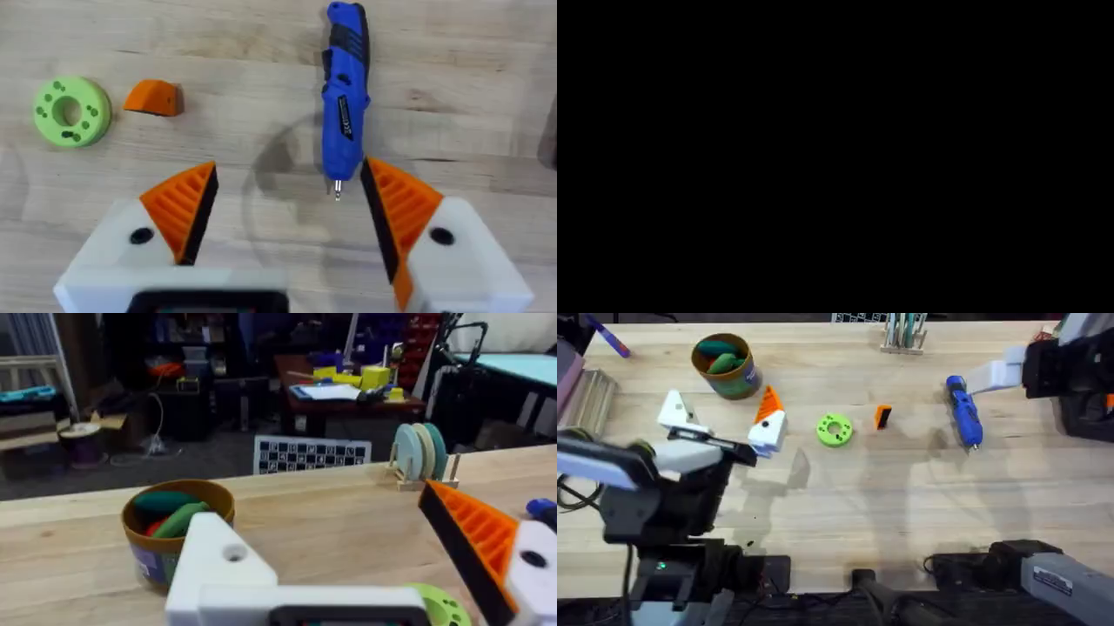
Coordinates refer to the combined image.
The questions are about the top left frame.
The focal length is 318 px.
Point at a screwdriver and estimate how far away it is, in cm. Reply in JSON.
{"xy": [345, 87], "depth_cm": 35.5}
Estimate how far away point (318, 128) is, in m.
0.399
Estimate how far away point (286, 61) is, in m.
0.398
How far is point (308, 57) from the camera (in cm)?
39.7
